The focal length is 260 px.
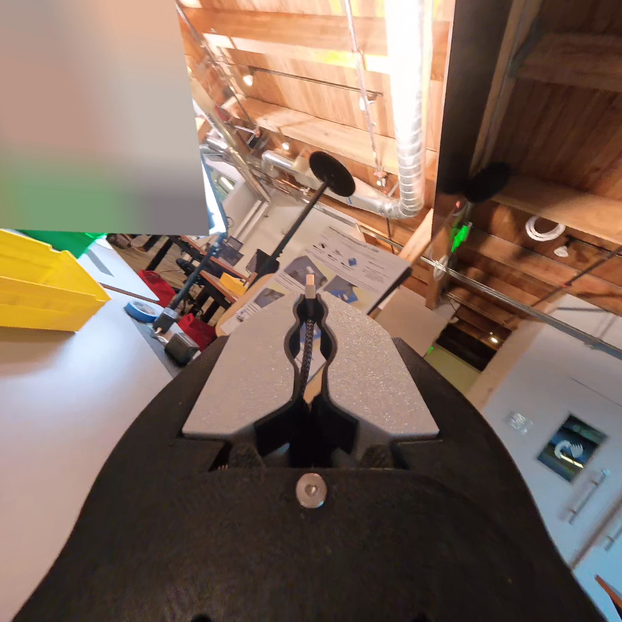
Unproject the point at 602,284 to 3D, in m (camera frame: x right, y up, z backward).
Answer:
(3.598, 0.330, -3.218)

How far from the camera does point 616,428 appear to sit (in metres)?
3.36

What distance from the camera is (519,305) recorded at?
3.84m

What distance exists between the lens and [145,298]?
96.9cm

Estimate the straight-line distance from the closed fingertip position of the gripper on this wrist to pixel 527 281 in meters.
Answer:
5.41

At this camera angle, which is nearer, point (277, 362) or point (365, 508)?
point (365, 508)

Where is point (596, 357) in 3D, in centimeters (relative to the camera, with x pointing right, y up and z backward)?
(392.7, -64.3, -358.5)

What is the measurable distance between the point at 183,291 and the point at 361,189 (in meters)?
3.32

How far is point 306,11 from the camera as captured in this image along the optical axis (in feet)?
8.69

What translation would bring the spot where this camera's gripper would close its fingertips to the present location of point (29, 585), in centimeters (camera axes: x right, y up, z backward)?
(-25.4, -25.6, -9.1)

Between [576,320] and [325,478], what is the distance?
17.431ft

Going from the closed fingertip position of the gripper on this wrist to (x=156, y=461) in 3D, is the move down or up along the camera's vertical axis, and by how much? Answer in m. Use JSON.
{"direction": "down", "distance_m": 0.042}

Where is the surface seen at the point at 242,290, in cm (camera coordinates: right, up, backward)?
(-67.3, 19.9, -256.1)

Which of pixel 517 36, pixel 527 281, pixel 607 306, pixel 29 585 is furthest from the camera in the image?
pixel 527 281

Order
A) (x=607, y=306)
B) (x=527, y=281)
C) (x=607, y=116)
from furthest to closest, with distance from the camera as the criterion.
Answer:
(x=527, y=281) > (x=607, y=306) > (x=607, y=116)

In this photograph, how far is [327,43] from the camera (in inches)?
96.13

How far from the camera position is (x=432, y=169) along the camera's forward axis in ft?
9.96

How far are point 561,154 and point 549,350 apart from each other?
2.77 meters

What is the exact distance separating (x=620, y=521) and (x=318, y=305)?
5.37m

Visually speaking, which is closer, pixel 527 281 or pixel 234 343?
pixel 234 343

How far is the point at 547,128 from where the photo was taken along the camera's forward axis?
2.21m

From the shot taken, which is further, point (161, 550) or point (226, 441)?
point (226, 441)

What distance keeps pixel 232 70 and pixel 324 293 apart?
230.01 inches

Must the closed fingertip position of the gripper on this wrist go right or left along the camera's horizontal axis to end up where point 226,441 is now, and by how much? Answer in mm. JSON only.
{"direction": "left", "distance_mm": 20}

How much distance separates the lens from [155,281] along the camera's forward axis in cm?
281.9

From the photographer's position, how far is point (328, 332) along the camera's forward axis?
0.323 ft

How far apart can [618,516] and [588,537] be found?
43.0 cm
